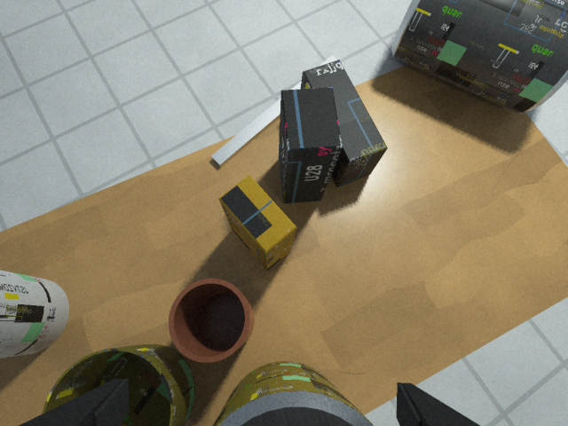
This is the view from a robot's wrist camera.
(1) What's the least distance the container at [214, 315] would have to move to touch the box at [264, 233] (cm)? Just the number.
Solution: 2.2
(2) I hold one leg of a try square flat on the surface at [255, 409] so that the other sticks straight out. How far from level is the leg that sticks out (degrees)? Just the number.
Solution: 45
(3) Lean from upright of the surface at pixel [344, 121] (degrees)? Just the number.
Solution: 90
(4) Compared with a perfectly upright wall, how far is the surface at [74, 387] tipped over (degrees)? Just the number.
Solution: 1
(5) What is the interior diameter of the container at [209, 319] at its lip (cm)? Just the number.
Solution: 3.4
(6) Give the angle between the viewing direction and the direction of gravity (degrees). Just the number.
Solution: 17
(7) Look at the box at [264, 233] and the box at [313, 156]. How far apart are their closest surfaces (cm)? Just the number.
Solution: 1.8
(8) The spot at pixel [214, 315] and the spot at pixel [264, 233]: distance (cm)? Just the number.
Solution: 7.7
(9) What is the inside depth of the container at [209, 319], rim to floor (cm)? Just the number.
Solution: 5.3
